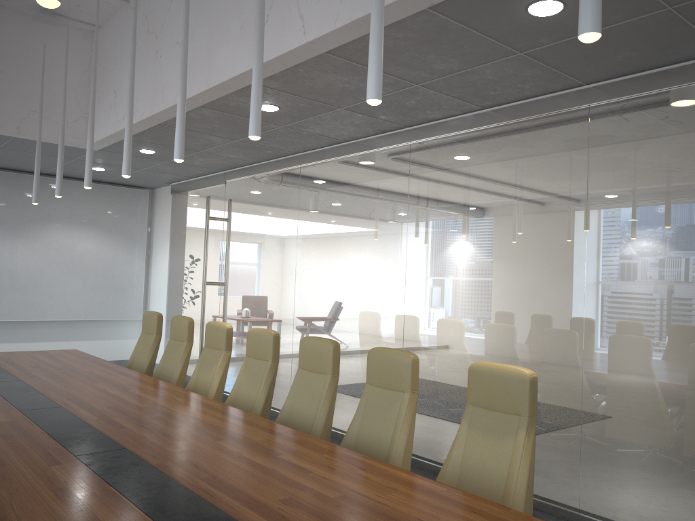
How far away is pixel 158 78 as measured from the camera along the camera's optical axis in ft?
20.3

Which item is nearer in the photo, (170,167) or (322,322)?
(322,322)

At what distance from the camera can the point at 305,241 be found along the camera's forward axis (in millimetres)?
7754

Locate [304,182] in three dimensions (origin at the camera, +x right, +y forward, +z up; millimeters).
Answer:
(-561, 7837, 1012)

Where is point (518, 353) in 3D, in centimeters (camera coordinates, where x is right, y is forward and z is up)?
(149, 526, -81)

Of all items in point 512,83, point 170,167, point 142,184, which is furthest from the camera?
point 142,184

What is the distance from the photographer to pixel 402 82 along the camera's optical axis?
497cm

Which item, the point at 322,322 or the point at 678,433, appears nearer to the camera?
the point at 678,433

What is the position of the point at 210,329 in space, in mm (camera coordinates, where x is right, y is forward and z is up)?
(-1326, 5837, -668)

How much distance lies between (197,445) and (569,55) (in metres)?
3.57

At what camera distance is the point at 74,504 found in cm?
242

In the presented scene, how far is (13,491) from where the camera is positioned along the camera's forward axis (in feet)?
8.33

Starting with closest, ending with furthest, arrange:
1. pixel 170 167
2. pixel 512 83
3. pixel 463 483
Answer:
pixel 463 483 < pixel 512 83 < pixel 170 167

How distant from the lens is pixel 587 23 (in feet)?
6.13

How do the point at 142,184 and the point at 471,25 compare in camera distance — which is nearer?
the point at 471,25

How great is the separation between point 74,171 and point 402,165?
6308 millimetres

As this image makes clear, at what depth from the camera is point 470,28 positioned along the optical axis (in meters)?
3.88

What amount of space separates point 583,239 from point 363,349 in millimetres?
2845

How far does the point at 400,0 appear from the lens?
351 centimetres

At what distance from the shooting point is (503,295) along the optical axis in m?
5.40

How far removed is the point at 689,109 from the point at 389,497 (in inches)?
138

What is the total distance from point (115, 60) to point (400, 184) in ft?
12.4

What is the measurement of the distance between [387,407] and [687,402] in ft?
7.01
